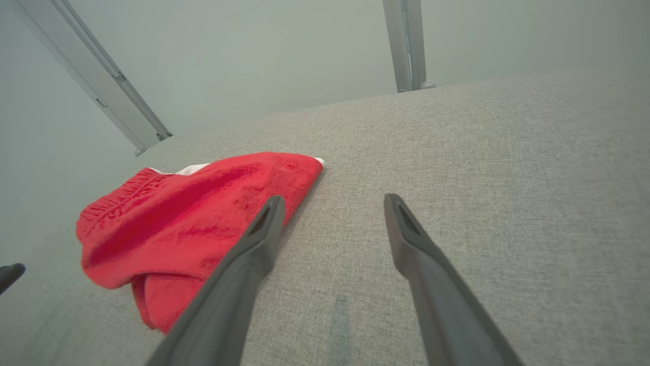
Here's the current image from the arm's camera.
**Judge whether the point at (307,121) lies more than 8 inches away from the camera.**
yes

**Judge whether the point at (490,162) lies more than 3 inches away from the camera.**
yes

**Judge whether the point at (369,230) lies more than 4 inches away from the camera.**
yes

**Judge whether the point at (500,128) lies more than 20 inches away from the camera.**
no

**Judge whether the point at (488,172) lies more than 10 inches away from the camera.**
no

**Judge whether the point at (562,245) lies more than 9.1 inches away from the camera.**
no

